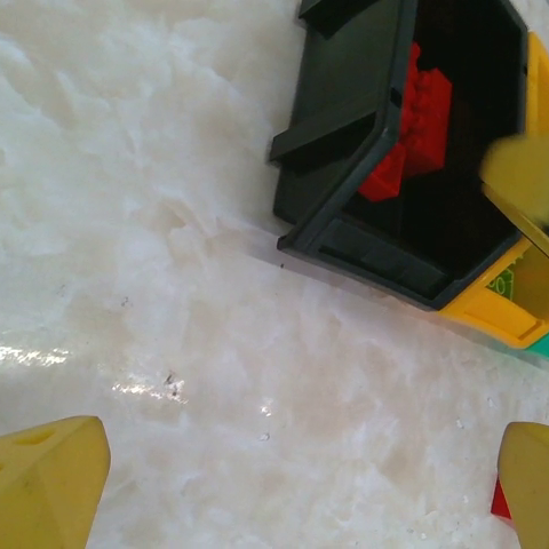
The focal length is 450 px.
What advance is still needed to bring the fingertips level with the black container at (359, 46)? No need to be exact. 16 centimetres.
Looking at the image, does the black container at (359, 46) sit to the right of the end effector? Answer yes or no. Yes.
